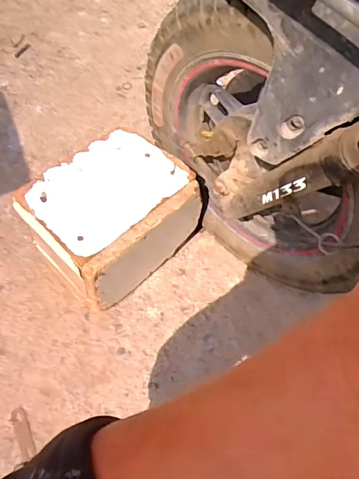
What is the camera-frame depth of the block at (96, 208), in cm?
61.3
